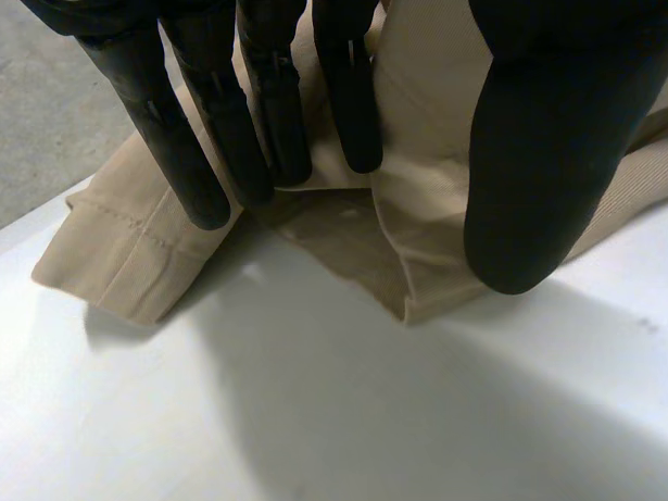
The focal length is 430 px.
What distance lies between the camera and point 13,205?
0.518 metres

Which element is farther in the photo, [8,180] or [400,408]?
[8,180]

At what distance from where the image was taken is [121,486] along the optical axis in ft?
0.826

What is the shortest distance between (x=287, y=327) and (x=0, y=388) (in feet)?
0.759

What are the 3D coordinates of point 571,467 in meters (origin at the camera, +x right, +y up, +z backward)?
(0.113, -0.104, -0.200)

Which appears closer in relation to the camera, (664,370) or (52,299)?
(664,370)

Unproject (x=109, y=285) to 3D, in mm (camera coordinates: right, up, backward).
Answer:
(-158, -25, -301)

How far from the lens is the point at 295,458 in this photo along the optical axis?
236 millimetres

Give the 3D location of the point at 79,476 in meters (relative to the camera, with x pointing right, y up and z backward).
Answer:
(-0.157, -0.140, -0.263)

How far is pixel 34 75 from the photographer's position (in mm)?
495

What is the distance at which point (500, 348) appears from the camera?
24.8cm

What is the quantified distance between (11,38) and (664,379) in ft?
2.175

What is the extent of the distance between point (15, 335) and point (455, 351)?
357mm

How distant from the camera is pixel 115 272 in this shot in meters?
0.299

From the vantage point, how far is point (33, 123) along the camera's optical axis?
506 mm

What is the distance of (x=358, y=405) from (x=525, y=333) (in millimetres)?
107

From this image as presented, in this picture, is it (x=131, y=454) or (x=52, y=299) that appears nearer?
(x=131, y=454)

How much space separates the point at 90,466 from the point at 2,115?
431 millimetres

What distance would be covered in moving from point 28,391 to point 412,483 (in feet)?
0.941

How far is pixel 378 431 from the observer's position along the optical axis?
23.4 cm

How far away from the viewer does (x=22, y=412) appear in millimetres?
308
